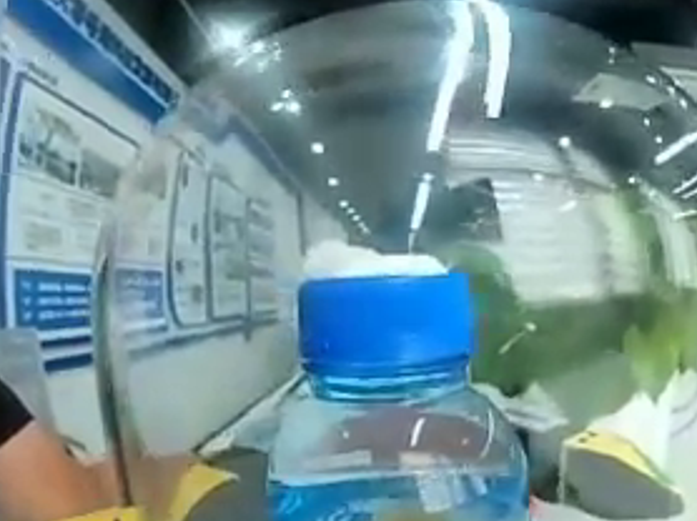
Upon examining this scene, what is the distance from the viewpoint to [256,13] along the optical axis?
3192mm

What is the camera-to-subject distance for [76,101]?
224.0 centimetres

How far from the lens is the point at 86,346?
2.314m

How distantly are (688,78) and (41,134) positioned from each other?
3932 millimetres

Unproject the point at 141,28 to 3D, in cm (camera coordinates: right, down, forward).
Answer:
(-128.4, -135.2, 278.3)

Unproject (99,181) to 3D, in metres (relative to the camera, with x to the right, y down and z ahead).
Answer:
(-1.302, -0.399, 2.507)

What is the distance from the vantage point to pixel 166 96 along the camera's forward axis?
3.317 metres

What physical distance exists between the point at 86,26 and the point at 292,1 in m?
1.344

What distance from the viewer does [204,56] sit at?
3630mm

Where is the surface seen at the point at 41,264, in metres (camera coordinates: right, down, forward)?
(-1.325, 0.011, 1.996)

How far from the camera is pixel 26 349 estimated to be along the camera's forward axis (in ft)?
4.843

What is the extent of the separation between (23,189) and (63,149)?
36.8 centimetres

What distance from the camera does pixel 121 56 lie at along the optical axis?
8.656 feet

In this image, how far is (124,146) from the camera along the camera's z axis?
2767mm

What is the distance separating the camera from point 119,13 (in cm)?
253.7
